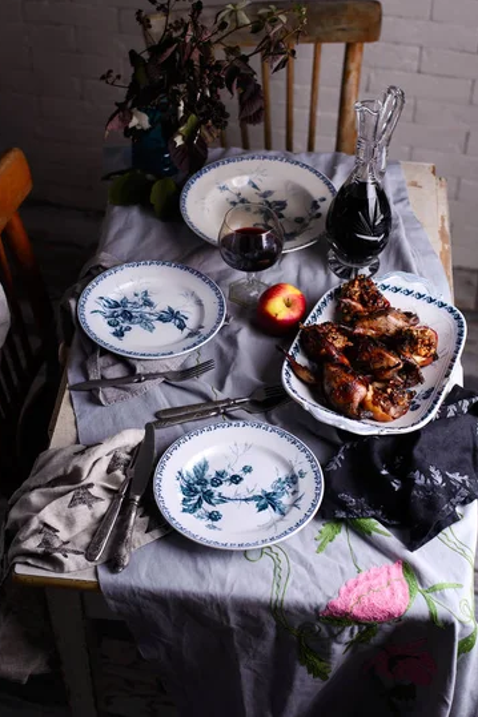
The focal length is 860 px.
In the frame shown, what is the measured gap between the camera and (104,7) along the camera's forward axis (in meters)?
2.19

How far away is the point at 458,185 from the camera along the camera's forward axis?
2.32 m

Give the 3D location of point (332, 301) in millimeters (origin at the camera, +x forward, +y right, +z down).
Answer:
(1251, 135, -83)

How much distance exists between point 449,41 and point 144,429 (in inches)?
57.0

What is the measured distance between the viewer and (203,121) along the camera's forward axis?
136 centimetres

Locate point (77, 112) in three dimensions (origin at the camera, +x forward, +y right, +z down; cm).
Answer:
(239, -45, -68)

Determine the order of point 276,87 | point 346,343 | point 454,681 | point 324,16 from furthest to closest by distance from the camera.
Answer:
point 276,87, point 324,16, point 346,343, point 454,681

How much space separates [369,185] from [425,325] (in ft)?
0.74

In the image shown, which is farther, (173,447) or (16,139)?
(16,139)

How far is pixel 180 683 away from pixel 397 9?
165cm

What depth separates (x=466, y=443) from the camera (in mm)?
1063

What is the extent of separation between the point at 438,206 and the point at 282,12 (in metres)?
0.43

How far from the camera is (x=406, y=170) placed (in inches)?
64.1

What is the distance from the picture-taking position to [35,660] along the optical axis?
1.07 metres

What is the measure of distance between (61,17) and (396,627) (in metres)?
1.86

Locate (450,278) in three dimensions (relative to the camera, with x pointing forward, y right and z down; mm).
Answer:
(1391, 342, -129)

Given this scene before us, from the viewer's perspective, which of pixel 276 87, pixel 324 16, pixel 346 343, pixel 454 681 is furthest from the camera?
pixel 276 87

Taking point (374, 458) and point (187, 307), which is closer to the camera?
point (374, 458)

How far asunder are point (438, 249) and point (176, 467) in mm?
657

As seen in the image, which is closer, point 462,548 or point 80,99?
point 462,548

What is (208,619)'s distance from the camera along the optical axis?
953mm

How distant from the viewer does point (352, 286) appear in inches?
48.3

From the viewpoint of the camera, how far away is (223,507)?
1.00 metres
